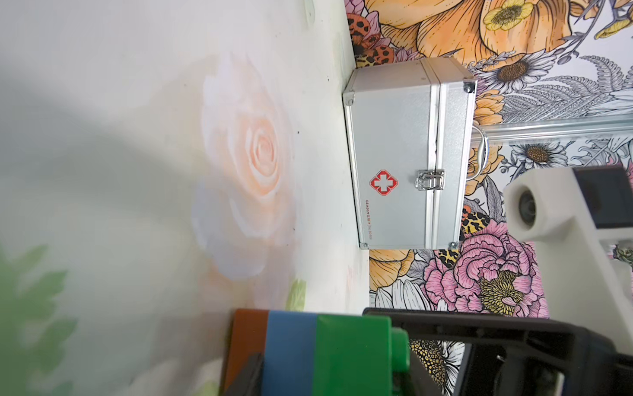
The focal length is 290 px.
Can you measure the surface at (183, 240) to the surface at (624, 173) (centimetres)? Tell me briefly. Around 19.2 centimeters, point to point.
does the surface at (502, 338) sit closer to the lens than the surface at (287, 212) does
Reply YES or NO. YES
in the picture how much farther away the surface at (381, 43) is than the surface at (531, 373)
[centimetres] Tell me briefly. Close to 41.2 centimeters.
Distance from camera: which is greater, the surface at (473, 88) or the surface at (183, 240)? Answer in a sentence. The surface at (473, 88), it's more distant.
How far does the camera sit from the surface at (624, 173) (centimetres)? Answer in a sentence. I'd say 13.0 centimeters.
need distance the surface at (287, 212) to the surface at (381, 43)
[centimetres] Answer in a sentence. My estimate is 45.2 centimeters.
